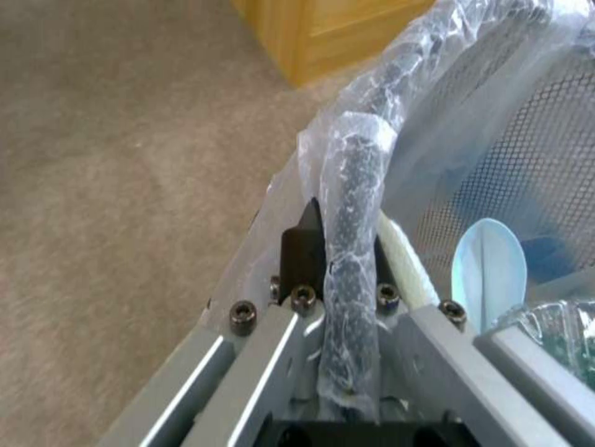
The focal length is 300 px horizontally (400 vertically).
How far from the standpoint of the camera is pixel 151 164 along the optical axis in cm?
47.1

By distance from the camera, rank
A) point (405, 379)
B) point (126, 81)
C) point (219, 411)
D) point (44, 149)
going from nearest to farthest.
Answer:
point (219, 411) < point (405, 379) < point (44, 149) < point (126, 81)

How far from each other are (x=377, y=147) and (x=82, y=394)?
387mm

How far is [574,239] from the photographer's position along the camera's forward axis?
18.2 cm

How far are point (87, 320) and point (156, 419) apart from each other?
0.38m

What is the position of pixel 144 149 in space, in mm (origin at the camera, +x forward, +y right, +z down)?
(478, -242, -90)

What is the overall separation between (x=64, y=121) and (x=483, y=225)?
569mm

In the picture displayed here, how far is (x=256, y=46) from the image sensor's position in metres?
0.65

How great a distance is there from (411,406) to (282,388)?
0.04 meters

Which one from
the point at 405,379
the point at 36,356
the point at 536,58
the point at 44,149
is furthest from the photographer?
the point at 44,149

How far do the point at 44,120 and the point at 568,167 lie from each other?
24.55 inches

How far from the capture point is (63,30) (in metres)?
0.55

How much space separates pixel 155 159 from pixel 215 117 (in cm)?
12.0

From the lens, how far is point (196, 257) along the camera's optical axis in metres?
0.42

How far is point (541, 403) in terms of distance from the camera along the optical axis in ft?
0.21

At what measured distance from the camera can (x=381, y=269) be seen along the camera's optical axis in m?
0.11

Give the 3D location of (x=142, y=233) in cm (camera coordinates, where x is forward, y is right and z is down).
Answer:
(42.2, -21.6, 0.9)

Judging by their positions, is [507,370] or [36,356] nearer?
[507,370]

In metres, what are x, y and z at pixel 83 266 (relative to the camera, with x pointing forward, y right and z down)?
(0.387, -0.275, 0.041)

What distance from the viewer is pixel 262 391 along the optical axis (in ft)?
0.22

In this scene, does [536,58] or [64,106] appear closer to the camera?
[536,58]

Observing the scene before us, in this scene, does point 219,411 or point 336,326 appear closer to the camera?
point 219,411

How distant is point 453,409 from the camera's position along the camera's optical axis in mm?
69
